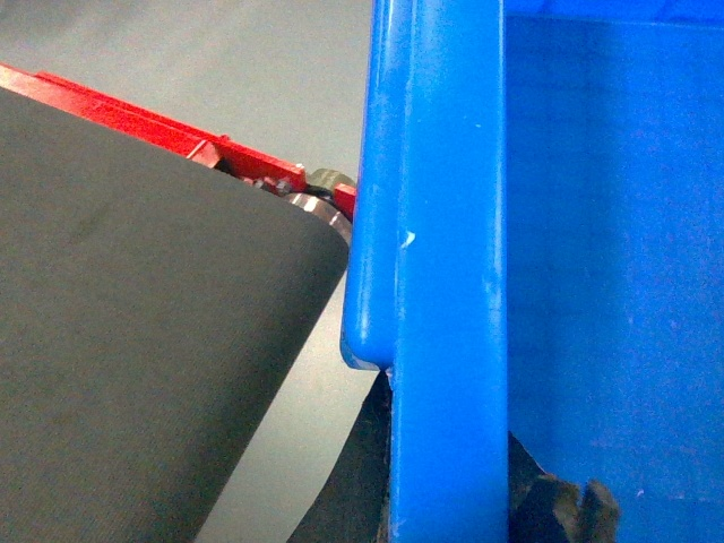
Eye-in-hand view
Of pixel 165,332 and pixel 585,355, the one in front from the camera's view is pixel 585,355.
The estimated distance from pixel 422,286 to pixel 585,355 is 7.2 inches.
The distance between the lens and pixel 106,370 is 11.9 inches.
Pixel 602,456 appears at a camera distance of 8.2 inches.
Pixel 689,84 sits 9.7 inches from the camera.
The range from the camera to pixel 422,286 is 2.6 inches.
The range from the camera to pixel 576,387 is 8.5 inches.
